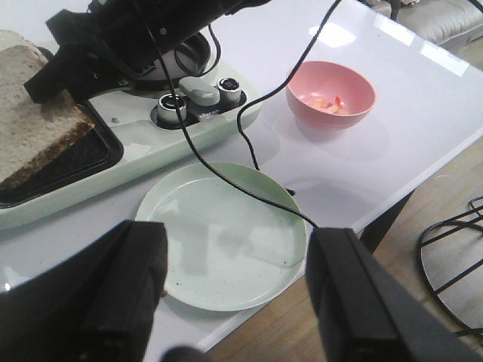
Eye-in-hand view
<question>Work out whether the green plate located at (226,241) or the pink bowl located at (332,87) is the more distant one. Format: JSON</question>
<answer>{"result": "pink bowl"}</answer>
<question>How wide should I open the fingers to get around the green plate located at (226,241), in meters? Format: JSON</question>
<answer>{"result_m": 0.178}</answer>
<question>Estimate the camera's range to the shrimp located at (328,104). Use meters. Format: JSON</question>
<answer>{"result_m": 0.588}</answer>
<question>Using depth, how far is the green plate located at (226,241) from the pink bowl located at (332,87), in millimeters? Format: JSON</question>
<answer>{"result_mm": 329}</answer>
